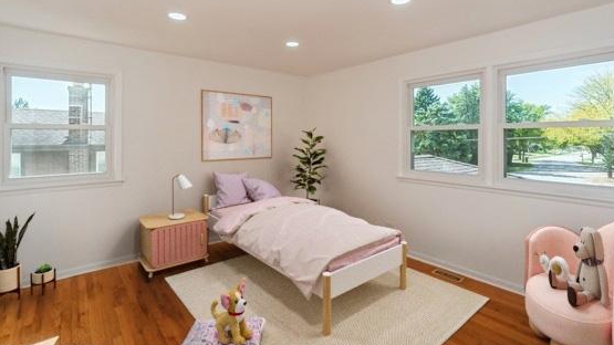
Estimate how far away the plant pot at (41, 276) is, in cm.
267.6
